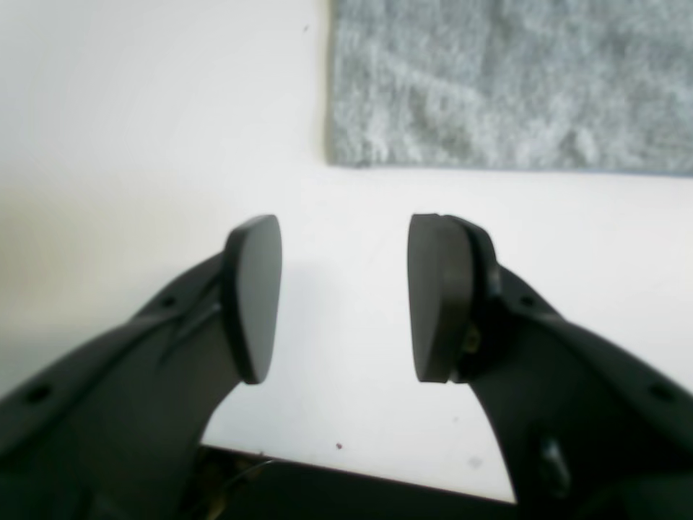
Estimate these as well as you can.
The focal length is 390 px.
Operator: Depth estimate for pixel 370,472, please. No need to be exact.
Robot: approx. 16 cm
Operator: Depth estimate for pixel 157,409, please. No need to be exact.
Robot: approx. 7 cm
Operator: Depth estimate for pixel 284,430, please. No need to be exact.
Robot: approx. 17 cm
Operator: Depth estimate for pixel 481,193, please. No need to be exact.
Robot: approx. 16 cm
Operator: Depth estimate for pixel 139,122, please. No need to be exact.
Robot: approx. 20 cm
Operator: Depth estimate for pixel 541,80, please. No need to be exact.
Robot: approx. 16 cm
